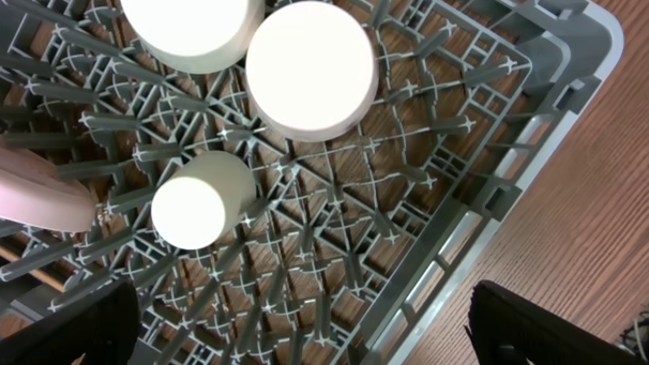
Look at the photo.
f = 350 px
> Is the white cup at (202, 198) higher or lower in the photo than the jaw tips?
higher
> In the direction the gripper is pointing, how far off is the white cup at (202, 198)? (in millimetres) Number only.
153
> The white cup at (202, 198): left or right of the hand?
left
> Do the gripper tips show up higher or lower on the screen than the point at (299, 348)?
higher
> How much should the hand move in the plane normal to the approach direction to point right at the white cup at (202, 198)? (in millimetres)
left by 75, down by 54
